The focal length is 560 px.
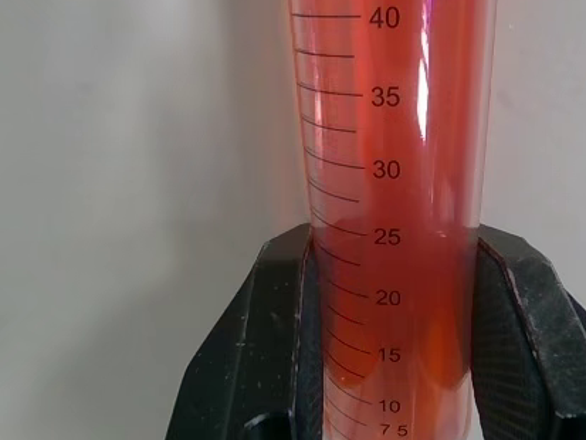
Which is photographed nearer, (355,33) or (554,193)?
(355,33)

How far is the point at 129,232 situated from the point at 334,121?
1.98 inches

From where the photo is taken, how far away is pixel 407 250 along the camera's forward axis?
0.082m

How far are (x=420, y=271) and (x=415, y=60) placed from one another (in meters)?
0.031

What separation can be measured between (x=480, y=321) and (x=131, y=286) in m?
0.067

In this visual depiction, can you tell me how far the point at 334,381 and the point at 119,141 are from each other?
2.26 inches

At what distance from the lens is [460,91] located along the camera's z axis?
7.5 cm

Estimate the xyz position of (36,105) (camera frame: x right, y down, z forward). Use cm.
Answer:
(-4.5, -2.0, 10.2)

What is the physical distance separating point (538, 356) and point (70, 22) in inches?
3.44

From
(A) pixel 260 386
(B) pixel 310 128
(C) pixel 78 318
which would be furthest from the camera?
(C) pixel 78 318

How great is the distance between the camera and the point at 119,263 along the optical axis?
11.3cm

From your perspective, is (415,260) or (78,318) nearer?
(415,260)

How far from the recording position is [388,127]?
0.075 meters

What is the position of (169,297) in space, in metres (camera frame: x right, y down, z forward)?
(-0.024, 0.015, 0.113)

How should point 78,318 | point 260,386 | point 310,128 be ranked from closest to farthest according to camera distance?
point 260,386 < point 310,128 < point 78,318

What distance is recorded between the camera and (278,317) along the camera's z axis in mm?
75

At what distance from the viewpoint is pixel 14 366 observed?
0.418 feet

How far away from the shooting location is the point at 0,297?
12.1 cm

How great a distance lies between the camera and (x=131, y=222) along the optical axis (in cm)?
10.9

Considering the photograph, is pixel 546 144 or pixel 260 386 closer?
pixel 260 386

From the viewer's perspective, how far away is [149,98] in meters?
0.098

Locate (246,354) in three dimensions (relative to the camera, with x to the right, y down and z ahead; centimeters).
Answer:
(-0.6, 1.6, 7.0)

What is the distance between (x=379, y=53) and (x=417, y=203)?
2.2 cm
